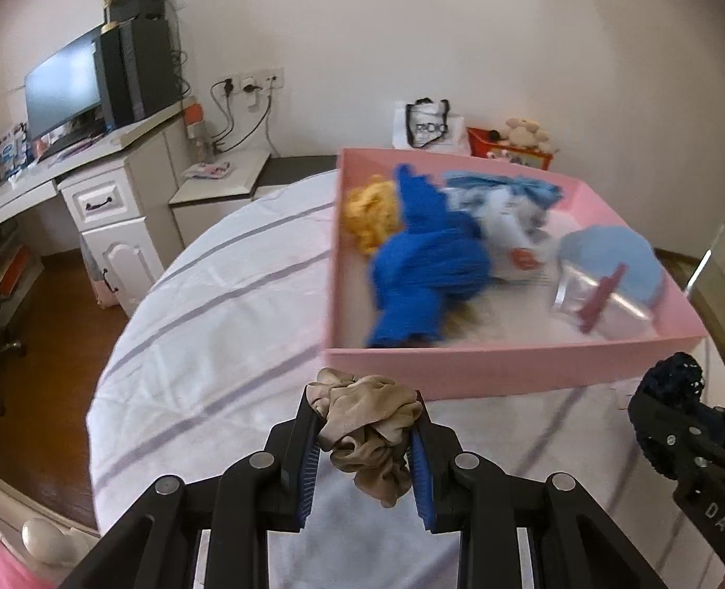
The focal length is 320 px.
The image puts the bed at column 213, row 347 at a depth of 0.19 m.
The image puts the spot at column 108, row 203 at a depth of 0.79 m.
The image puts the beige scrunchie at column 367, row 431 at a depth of 0.10 m.
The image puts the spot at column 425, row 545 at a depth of 0.11 m.
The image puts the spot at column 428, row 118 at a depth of 1.14 m.
